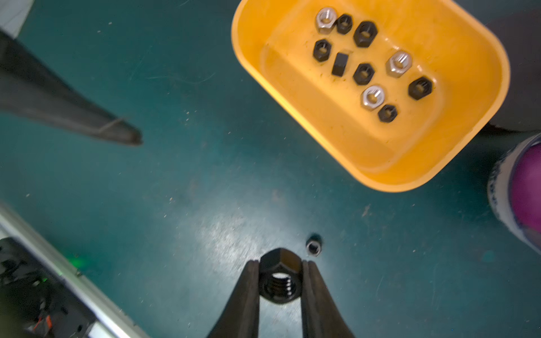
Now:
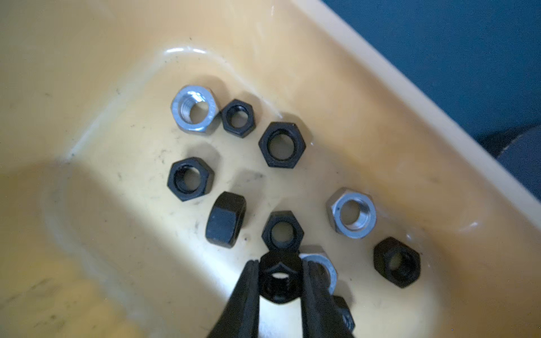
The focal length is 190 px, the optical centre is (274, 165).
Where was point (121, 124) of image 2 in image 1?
[288, 35]
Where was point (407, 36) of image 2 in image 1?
out of view
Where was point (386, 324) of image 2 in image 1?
[411, 127]
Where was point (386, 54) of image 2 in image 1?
out of view
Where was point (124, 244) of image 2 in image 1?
[289, 86]
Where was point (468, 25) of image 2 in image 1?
out of view
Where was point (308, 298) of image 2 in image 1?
on the gripper
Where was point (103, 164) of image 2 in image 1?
[281, 52]
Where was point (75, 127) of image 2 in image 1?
[274, 34]
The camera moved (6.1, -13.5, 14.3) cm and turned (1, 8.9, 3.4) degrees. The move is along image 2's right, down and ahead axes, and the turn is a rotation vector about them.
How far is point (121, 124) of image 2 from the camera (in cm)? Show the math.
In image 1: (288, 35)
Lens distortion: small, but non-square pixels can throw off triangulation
Estimated depth ≈ 11.2 cm
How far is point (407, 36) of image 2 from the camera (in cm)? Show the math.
In image 1: out of view, so can't triangulate
Estimated depth ≈ 12.6 cm
